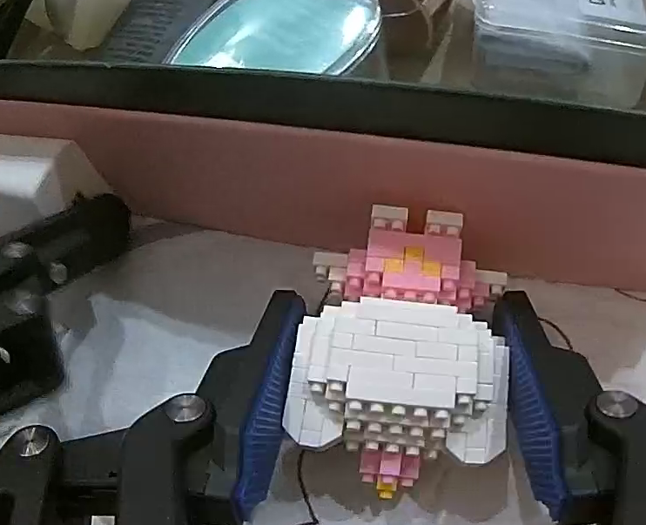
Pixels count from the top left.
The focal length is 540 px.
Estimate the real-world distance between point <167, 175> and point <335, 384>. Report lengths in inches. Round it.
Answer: 3 in
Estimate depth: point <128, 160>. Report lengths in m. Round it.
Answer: 0.13 m
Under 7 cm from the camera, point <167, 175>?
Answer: No
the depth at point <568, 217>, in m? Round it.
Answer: 0.11 m
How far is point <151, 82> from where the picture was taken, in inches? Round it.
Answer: 4 in
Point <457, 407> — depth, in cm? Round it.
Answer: 9 cm
